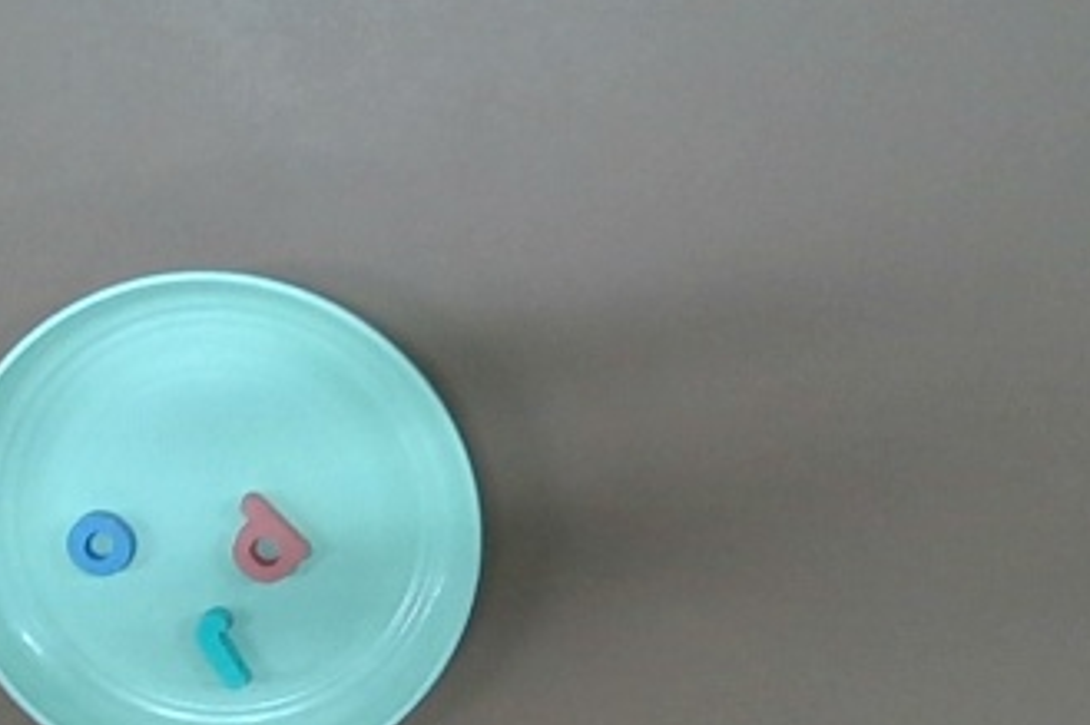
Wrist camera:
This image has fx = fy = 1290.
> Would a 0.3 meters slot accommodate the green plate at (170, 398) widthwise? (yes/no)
yes
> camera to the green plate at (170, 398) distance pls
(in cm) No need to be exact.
48
